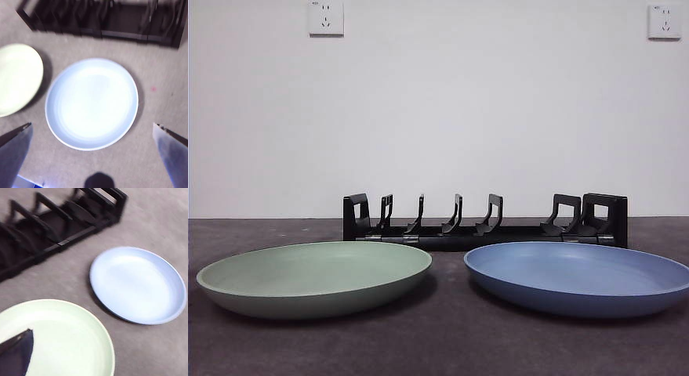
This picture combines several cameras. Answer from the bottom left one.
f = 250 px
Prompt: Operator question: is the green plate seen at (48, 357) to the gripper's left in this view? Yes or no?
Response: yes

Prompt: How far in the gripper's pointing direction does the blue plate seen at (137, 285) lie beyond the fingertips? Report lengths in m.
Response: 0.393 m

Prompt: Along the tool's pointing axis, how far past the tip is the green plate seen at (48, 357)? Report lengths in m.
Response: 0.218 m

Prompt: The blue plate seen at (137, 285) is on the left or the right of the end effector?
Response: right

